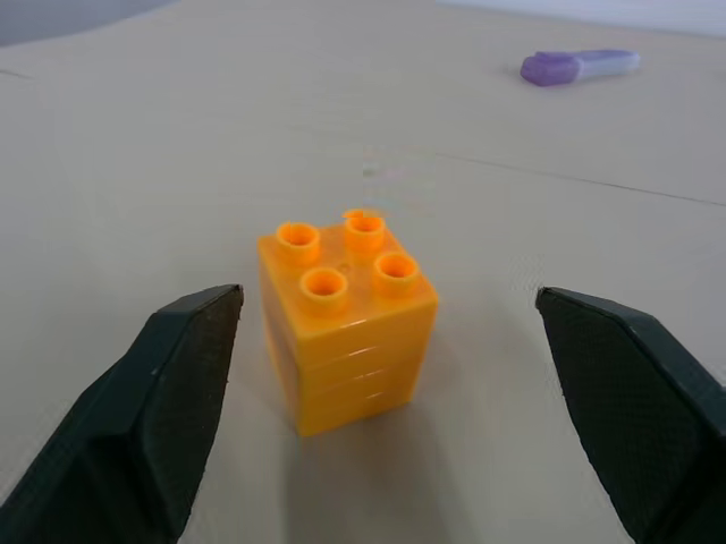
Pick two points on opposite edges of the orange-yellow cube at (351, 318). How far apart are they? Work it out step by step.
Real size ≈ 5.0 cm
Edge pixels: (322, 227), (382, 412)
Size in the image = √((382 - 322)² + (412 - 227)²) = 194 px
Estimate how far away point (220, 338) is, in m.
0.085
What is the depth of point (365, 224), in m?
0.110
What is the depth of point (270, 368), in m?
0.125
